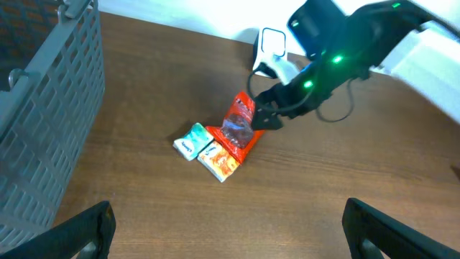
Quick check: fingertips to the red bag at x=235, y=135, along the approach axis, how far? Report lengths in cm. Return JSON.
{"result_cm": 39.1}
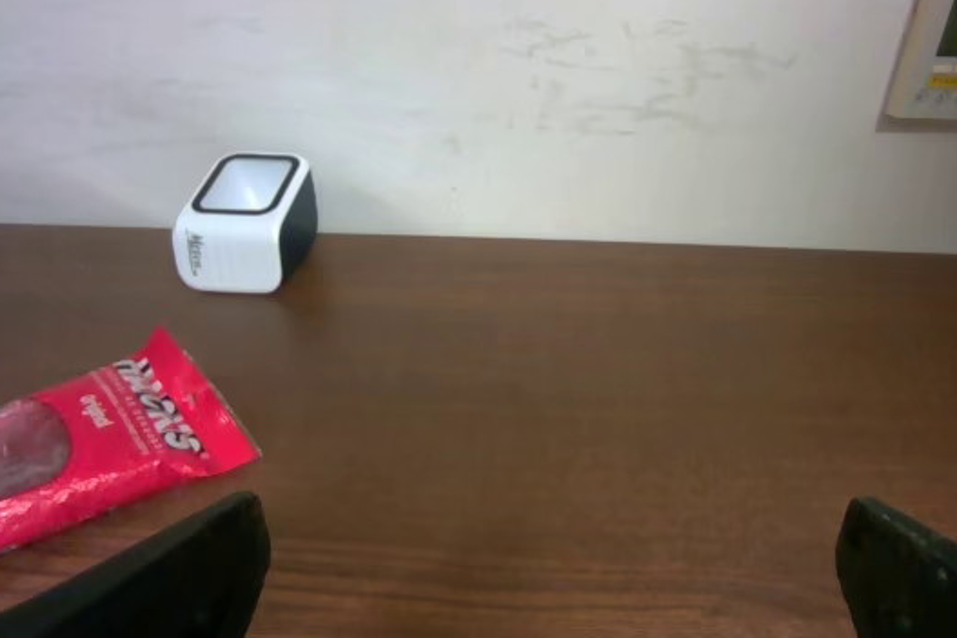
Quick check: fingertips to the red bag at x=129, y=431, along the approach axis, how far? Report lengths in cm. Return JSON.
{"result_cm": 18.2}
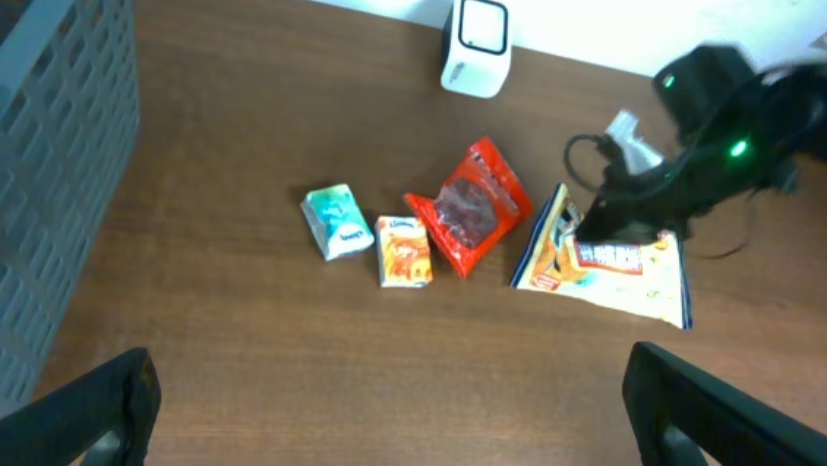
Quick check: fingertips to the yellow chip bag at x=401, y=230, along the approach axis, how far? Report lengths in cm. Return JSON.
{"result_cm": 37.5}
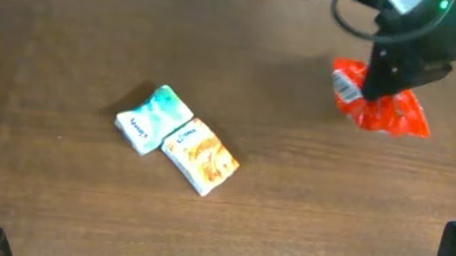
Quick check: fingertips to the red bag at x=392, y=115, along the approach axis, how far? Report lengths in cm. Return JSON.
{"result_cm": 35.7}
